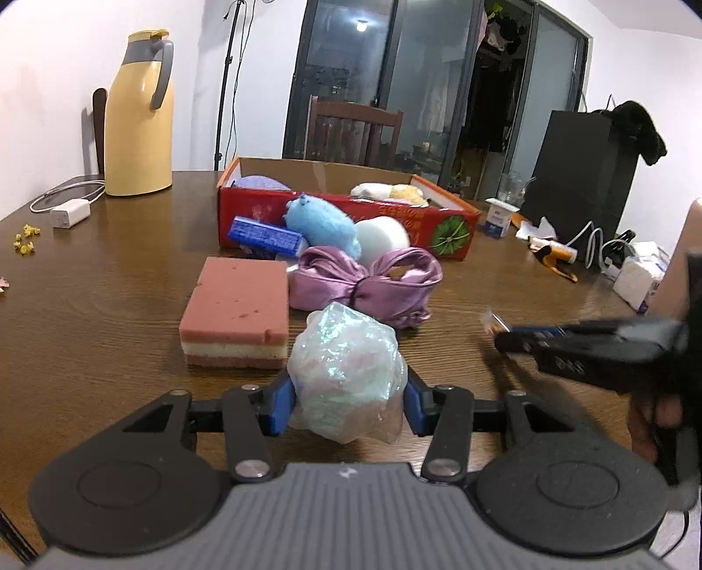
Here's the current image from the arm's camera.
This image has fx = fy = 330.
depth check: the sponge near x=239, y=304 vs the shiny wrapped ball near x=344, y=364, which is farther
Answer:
sponge
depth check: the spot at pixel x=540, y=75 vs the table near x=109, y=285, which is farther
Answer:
spot at pixel x=540, y=75
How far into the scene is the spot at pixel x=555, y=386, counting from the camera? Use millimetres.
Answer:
236
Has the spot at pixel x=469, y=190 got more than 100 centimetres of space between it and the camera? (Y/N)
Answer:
Y
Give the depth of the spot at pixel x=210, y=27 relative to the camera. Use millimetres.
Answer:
1316
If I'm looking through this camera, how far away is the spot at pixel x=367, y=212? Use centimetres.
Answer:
36.4
